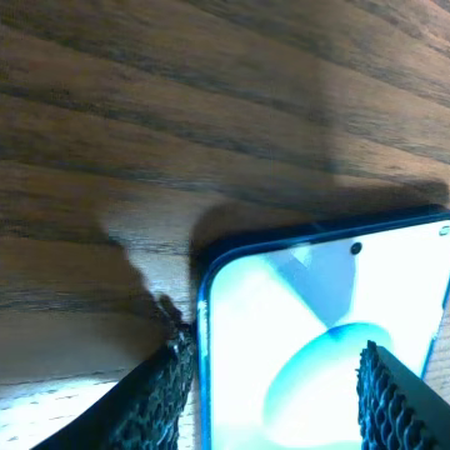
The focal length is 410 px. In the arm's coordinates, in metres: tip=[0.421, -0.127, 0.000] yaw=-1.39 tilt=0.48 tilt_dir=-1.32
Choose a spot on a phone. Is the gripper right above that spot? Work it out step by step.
Phone: pixel (323, 286)
Spot straight below the gripper: (264, 363)
Gap right in the image ≈ 0.015 m
Gap up in the image ≈ 0.019 m
Image right, in the arm's axes = (cos(yaw), sin(yaw)) = (cos(-1.39), sin(-1.39)) = (0.180, -0.984)
Image up, in the arm's axes = (-sin(yaw), cos(yaw)) = (0.984, 0.180)
Move = gap right × image right + gap up × image up = 0.015 × (0.180, -0.984) + 0.019 × (0.984, 0.180) = (0.021, -0.011) m
New position = tip + move = (0.421, -0.127) + (0.021, -0.011) = (0.442, -0.138) m
Distance to move = √(0.021² + (-0.011)²) = 0.024 m
Lined up (within 0.02 m)? 0.024 ≥ 0.02, so no
